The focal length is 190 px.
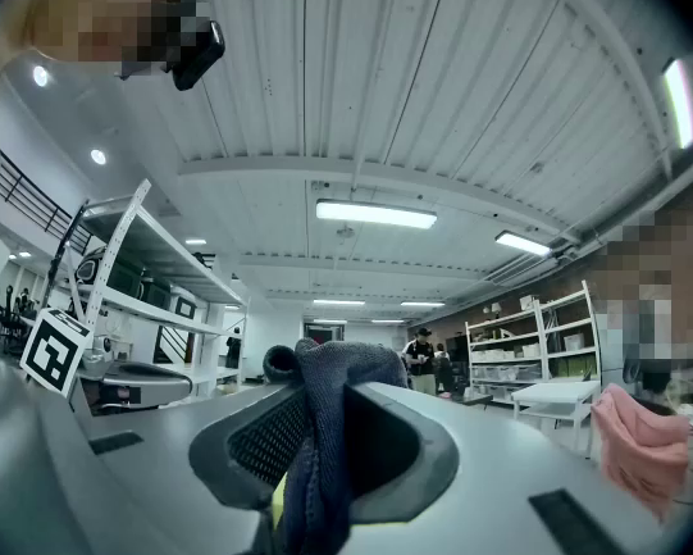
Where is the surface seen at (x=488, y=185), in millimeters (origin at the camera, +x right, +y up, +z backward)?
(1563, 1005, -1787)

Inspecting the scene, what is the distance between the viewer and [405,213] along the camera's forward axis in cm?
178.0

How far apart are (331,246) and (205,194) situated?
6.201ft

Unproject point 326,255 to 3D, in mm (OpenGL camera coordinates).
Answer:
(-349, 377, -3300)

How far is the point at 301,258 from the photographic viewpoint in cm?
330.0

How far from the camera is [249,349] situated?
16.403 feet

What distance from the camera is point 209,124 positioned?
3.715ft

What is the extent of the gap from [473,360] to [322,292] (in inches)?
162.54

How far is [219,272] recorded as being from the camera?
250.4 cm

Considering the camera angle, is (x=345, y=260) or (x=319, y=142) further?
(x=345, y=260)

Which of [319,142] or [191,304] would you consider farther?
[319,142]

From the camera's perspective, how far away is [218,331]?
60.19 inches

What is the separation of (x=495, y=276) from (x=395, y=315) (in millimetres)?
2941

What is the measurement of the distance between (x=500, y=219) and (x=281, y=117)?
9.380 ft

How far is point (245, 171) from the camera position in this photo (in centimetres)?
141.6

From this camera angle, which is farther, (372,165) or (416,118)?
(372,165)

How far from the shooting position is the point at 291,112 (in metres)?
1.187

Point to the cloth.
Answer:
(327, 445)
